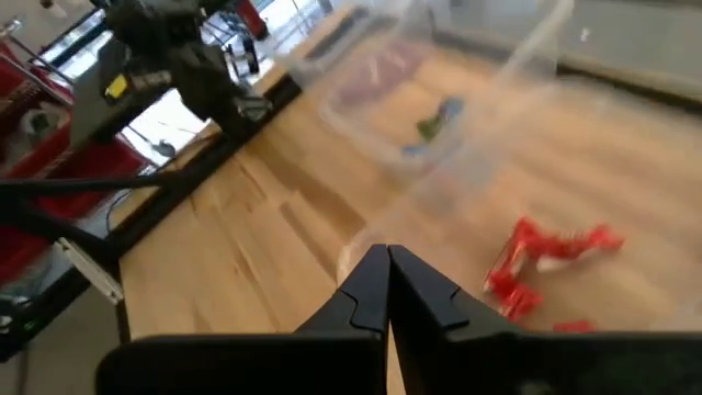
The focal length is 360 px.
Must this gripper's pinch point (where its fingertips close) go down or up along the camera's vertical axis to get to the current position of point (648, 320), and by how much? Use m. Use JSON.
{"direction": "down", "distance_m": 0.089}

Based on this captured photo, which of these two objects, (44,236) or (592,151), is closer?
(592,151)

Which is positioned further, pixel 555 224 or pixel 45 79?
pixel 45 79

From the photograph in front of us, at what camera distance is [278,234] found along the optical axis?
0.561 metres

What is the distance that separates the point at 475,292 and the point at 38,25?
3.108 metres

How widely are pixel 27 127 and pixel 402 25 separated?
2.210 metres

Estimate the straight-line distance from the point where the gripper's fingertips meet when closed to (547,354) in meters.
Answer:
0.075

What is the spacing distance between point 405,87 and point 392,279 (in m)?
0.579

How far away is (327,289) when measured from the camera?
46.7cm

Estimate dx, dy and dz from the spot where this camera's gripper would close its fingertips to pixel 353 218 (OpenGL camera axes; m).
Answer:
(-0.016, -0.011, -0.403)

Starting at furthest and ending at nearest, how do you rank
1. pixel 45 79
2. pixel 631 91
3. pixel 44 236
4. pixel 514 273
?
pixel 45 79 > pixel 44 236 > pixel 631 91 > pixel 514 273

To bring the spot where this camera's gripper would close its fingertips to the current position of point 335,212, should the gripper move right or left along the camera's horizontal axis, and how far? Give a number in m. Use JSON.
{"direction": "left", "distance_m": 0.044}

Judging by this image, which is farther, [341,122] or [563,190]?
[341,122]

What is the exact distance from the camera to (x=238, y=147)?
748 mm

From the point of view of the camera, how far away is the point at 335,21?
80.9cm

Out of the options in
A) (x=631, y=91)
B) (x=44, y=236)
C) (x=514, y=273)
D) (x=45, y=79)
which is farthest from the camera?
(x=45, y=79)

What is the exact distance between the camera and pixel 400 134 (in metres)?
0.561

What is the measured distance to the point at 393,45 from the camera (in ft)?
2.231

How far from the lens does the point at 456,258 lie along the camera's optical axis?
0.414m

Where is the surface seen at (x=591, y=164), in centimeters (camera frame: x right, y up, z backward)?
(26.7, 3.9, -40.4)

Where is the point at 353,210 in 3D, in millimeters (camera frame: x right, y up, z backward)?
(-6, -18, -521)

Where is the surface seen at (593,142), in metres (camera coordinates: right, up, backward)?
(0.278, 0.066, -0.417)

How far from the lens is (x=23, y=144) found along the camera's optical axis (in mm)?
1920

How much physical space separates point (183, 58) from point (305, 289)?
34.5 cm

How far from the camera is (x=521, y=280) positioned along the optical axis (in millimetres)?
371

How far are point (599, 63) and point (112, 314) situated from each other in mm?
865

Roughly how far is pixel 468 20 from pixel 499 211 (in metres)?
0.381
